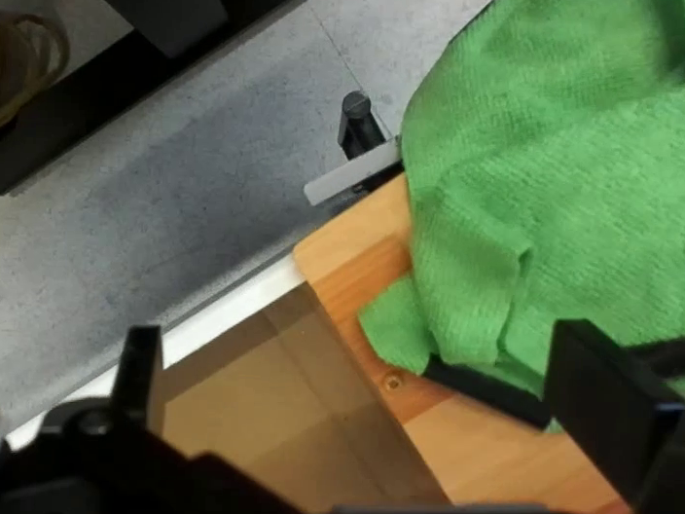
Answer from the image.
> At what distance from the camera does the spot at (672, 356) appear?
233 millimeters
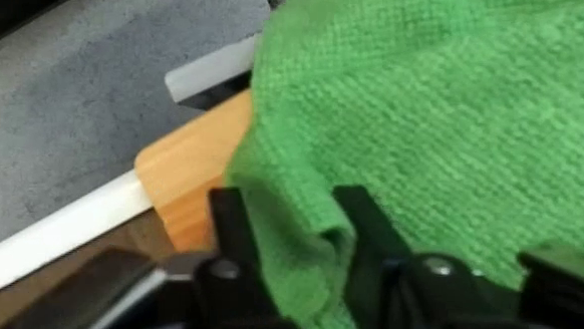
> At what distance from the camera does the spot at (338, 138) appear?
170 millimeters
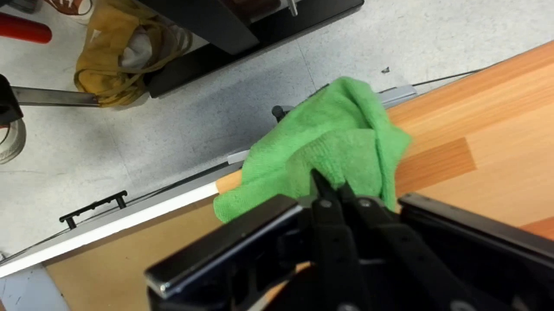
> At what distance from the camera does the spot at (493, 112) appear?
259 millimeters
